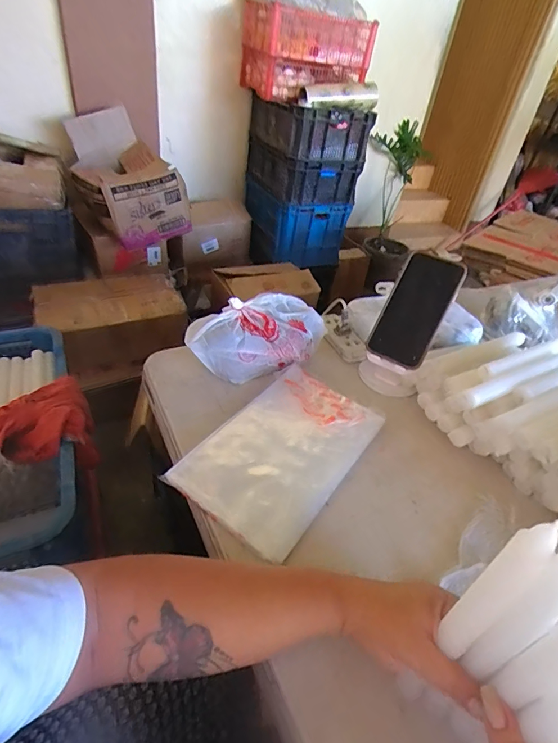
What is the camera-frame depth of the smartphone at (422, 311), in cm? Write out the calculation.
Edges: (443, 257), (389, 362)
Physical size parallel to the image plane: about 16.5 cm
Size in the image = sqrt((443 - 389)^2 + (362 - 257)^2) = 118 px
Focal length: about 410 px
Depth = focal length * physical size / size in the image = 410 * 16.5 / 118 = 57.3 cm
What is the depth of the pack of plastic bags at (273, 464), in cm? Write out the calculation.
Edges: (330, 388), (222, 525)
Physical size parallel to the image plane: about 21.2 cm
Size in the image = sqrt((330 - 222)^2 + (525 - 388)^2) = 174 px
Depth = focal length * physical size / size in the image = 410 * 21.2 / 174 = 50.0 cm
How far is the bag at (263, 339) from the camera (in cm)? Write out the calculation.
Edges: (194, 355), (317, 312)
Physical size parallel to the image plane: about 19.3 cm
Size in the image = sqrt((317 - 194)^2 + (355 - 312)^2) = 130 px
Depth = focal length * physical size / size in the image = 410 * 19.3 / 130 = 60.9 cm
